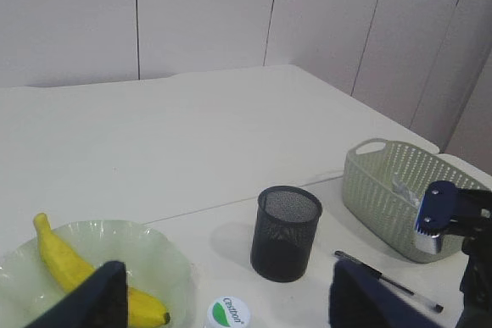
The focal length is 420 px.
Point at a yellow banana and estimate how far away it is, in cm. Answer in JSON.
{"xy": [70, 270], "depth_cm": 49.6}
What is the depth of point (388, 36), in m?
1.436
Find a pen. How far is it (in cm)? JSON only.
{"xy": [436, 308], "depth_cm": 54.2}
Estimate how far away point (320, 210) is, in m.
0.529
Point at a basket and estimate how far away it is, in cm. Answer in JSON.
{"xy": [385, 211], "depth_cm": 61.6}
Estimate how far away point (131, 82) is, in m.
1.102
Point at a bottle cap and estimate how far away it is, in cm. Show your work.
Pixel: (226, 327)
Edge pixels: (206, 320), (250, 323)
Size in the image = sqrt((250 - 206)^2 + (323 - 320)^2) = 44 px
Actual size ≈ 3.0 cm
Distance from the camera = focal length * actual size / size in the image = 420 * 3.0 / 44 = 28.6 cm
